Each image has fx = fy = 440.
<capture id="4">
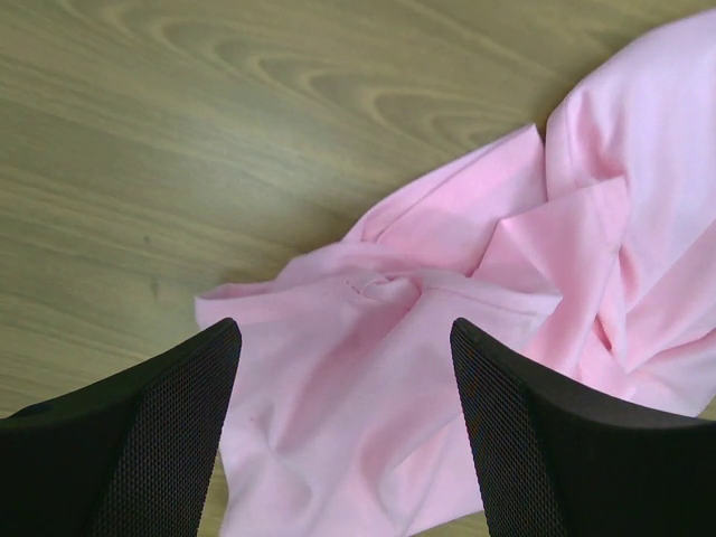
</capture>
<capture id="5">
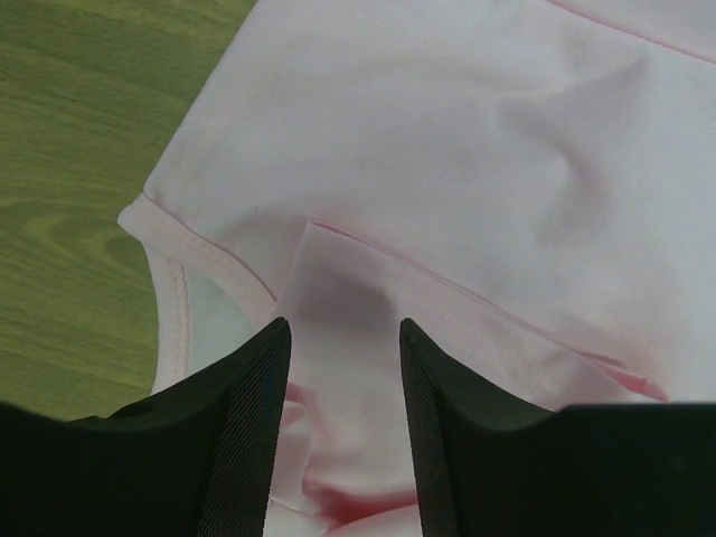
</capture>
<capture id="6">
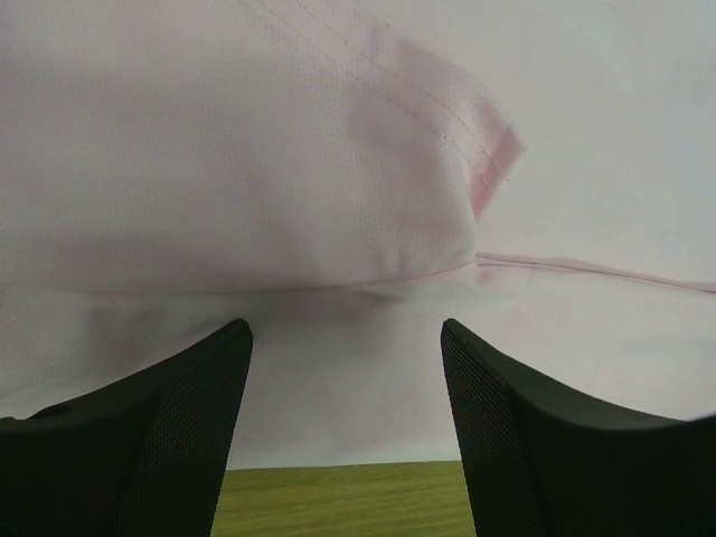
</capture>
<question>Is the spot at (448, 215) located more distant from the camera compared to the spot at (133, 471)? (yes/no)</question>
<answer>Yes</answer>
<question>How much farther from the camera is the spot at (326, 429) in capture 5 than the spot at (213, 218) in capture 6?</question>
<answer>0.047 m</answer>
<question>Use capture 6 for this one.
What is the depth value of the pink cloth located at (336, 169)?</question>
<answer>0.148 m</answer>
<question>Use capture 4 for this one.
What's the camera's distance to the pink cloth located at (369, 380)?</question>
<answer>0.211 m</answer>
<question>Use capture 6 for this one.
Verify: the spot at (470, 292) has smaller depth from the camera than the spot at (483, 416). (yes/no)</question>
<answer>No</answer>
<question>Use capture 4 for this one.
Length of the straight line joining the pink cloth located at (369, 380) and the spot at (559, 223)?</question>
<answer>0.133 m</answer>
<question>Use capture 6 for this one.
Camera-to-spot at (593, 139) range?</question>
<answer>0.183 m</answer>
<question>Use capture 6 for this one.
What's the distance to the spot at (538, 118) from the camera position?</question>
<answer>0.171 m</answer>
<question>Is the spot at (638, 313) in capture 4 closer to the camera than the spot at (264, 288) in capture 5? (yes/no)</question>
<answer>No</answer>
